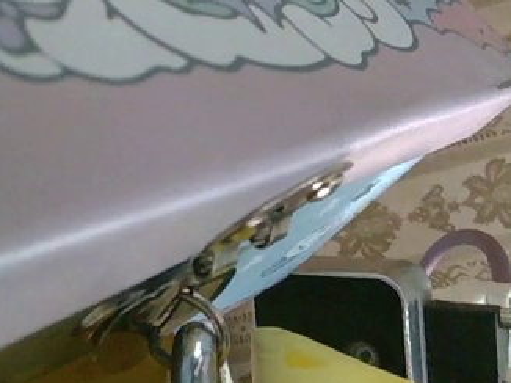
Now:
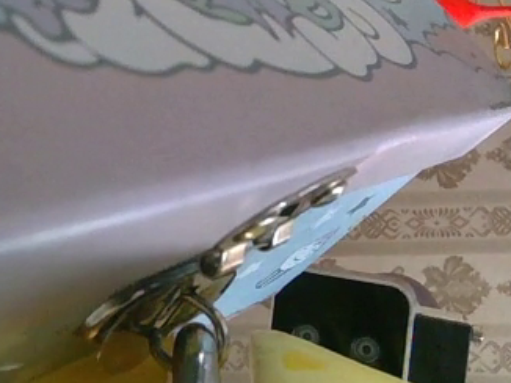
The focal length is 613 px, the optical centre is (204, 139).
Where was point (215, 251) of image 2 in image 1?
moved
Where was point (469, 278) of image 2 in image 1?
out of view
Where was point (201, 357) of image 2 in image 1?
moved
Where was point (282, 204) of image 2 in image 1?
moved
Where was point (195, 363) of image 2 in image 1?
moved
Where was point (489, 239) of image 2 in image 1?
out of view
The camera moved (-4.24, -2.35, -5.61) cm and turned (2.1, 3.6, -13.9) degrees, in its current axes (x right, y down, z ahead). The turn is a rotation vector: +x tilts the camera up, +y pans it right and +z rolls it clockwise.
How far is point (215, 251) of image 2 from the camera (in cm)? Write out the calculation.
Match in image 1: it moved, so can't triangulate
Depth by eye ~ 7.8 cm
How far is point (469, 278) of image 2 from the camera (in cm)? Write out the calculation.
Match in image 1: out of view, so can't triangulate
Depth by eye ~ 64.6 cm
